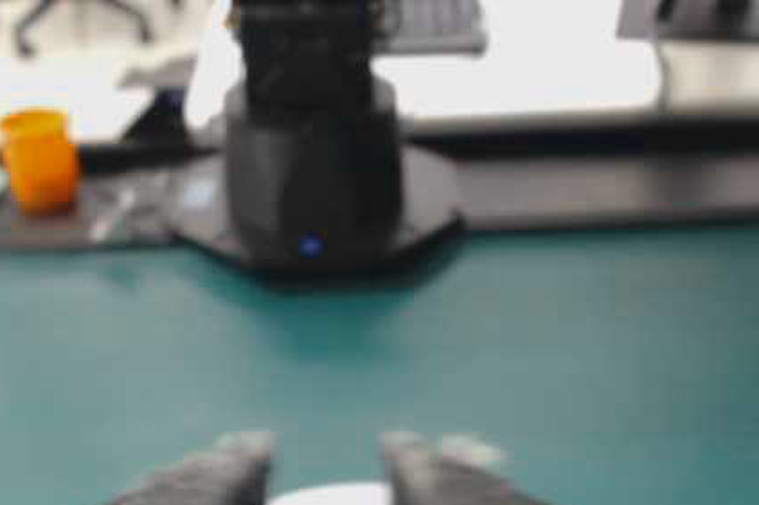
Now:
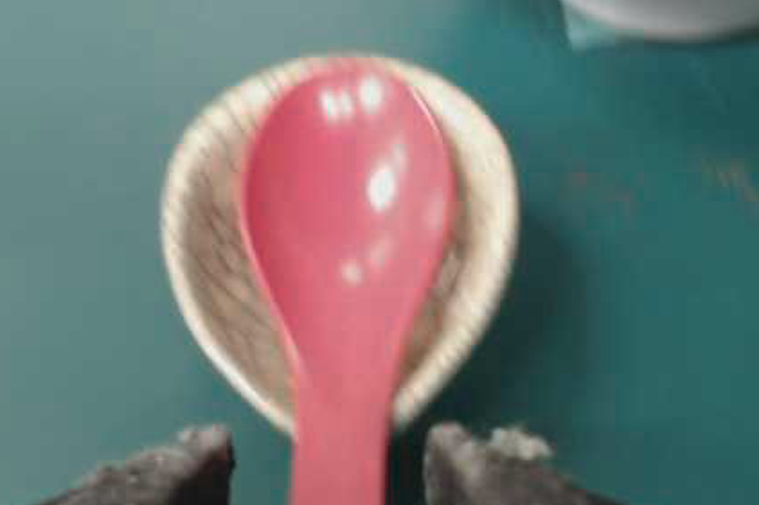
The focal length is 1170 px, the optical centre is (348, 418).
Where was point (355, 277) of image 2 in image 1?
out of view
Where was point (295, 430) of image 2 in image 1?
out of view
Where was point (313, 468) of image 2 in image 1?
out of view
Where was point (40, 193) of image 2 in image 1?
out of view
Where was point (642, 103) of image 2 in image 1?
out of view
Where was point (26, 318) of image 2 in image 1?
out of view
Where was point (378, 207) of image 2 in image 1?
out of view
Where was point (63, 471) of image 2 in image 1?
out of view
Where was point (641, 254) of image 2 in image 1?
out of view
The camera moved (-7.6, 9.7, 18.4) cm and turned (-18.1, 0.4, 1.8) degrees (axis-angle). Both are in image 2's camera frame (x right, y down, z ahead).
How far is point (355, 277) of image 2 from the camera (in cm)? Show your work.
In image 1: out of view, so can't triangulate
Depth ≈ 20.6 cm
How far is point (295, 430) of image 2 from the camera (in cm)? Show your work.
In image 1: out of view, so can't triangulate
Depth ≈ 18.8 cm
